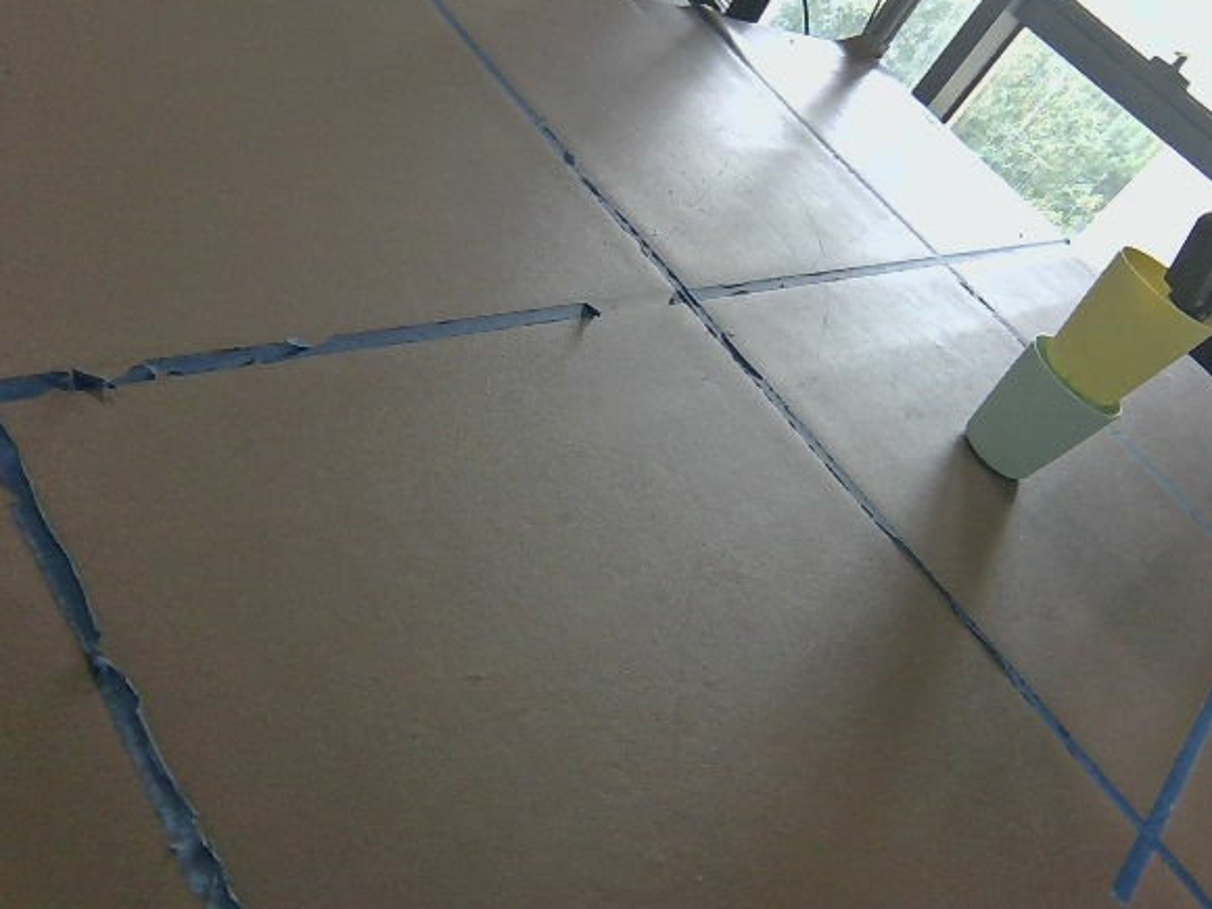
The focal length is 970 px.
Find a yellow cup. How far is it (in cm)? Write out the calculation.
Pixel: (1125, 333)
Edges: (1087, 294), (1158, 371)
Apparent size = sqrt((1158 - 1087)**2 + (371 - 294)**2) = 105 px
Actual size ~ 6.3 cm
Distance = focal length * actual size / apparent size = 970 * 6.3 / 105 = 58.2 cm
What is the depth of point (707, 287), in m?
0.647
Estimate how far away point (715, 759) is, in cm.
38.4
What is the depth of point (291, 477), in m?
0.371
